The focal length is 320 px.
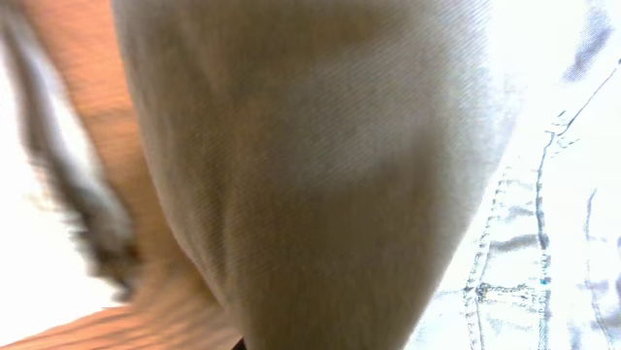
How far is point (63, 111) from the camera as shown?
16.7 cm

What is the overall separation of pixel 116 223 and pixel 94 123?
0.184 ft

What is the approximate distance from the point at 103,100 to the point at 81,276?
9.5 cm

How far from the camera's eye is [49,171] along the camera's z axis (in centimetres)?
16.2

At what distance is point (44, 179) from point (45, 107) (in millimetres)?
38

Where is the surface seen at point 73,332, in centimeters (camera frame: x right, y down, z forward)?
(-14.2, 9.3, 18.6)

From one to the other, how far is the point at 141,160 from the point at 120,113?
0.028 m

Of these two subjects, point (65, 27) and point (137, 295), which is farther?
point (137, 295)

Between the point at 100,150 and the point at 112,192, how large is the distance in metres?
0.024

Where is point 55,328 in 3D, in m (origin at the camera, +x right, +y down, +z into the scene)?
(-0.151, 0.089, 0.183)

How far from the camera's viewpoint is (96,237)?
0.175 metres

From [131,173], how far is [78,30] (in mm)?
79

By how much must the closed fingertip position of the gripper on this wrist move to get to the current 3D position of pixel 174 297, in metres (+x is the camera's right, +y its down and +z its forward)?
(-0.081, 0.038, 0.092)

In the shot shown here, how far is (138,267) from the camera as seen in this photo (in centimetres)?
18.3

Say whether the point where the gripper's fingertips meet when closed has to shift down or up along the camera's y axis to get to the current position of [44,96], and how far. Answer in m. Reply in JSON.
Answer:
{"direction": "up", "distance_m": 0.075}

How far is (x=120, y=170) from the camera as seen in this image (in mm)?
175

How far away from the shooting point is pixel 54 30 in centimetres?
16.2

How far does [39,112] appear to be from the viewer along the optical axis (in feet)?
0.537

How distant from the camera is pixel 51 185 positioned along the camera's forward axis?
0.162 meters

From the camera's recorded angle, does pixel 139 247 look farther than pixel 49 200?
Yes

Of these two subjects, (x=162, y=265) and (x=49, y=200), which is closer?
(x=49, y=200)

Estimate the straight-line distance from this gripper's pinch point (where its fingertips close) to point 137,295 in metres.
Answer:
0.141

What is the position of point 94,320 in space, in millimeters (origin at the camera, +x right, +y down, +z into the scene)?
(-129, 86, 185)

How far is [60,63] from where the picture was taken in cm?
16.5
